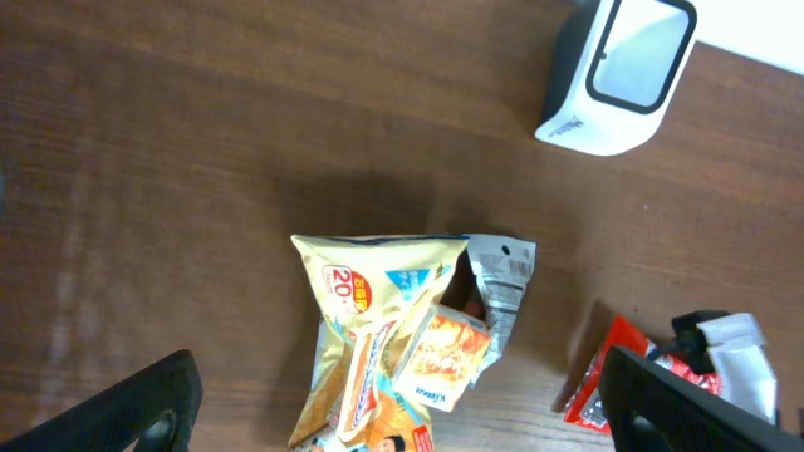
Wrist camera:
Which is closer to the tips of the gripper's fingers, the white barcode scanner at (626,38) or the yellow snack bag at (381,276)? the yellow snack bag
Does the claw lie to the right of the crinkled red packet at (584,407) here? no
Up or down in the image: which way must the white barcode scanner at (626,38) move to reach the crinkled red packet at (584,407)? down
